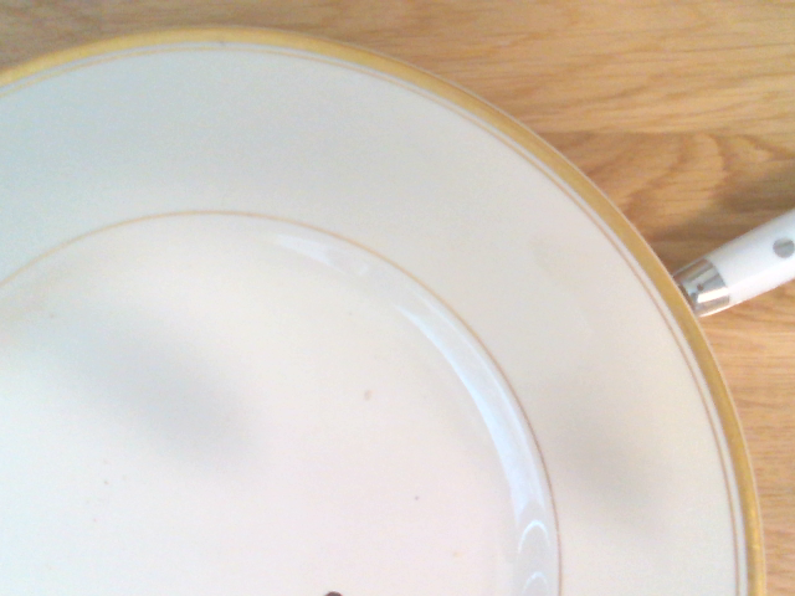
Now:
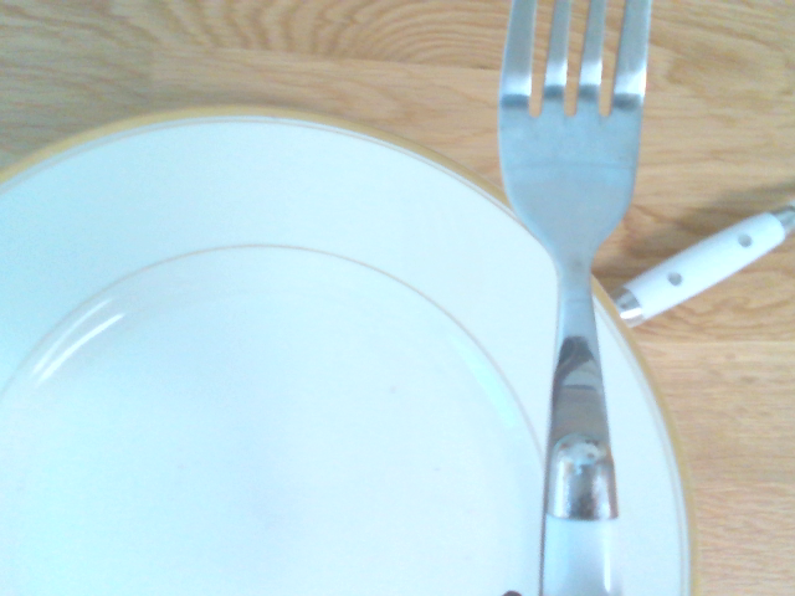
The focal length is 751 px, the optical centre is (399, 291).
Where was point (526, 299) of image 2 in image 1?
[554, 281]
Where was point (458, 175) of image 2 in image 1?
[467, 111]
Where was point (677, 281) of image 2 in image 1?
[786, 251]
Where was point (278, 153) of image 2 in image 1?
[231, 89]
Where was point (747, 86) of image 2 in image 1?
out of view
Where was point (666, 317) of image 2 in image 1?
[773, 294]
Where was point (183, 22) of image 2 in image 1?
out of view
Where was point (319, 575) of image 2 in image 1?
out of view
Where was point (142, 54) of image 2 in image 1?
out of view
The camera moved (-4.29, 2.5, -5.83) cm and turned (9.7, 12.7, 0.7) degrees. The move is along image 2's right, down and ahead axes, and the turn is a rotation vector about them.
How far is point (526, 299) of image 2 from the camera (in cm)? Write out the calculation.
In image 1: (554, 281)
Lens distortion: small
With the camera's turn undone = (554, 281) rotated by (-9.7, -12.7, -0.7) degrees = (386, 408)
Parallax in x = 386 - 526 = -140 px
Pixels from centre = 386 - 399 = -13 px
Depth = (focal length · move right - pixels from centre · move ahead) / parallax = (751 · (-4.29) - (-13) · (-5.83)) / (-140) = (-3221.79 - 75.79) / (-140) = -3297.58 / (-140) = 23.6 cm
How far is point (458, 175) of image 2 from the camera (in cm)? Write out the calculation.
In image 1: (467, 111)
Lens distortion: small
With the camera's turn undone = (467, 111) rotated by (-9.7, -12.7, -0.7) degrees = (298, 242)
Parallax in x = 298 - 458 = -160 px
Pixels from centre = 298 - 399 = -101 px
Depth = (focal length · move right - pixels from centre · move ahead) / parallax = (751 · (-4.29) - (-101) · (-5.83)) / (-160) = (-3221.79 - 588.83) / (-160) = -3810.62 / (-160) = 23.8 cm
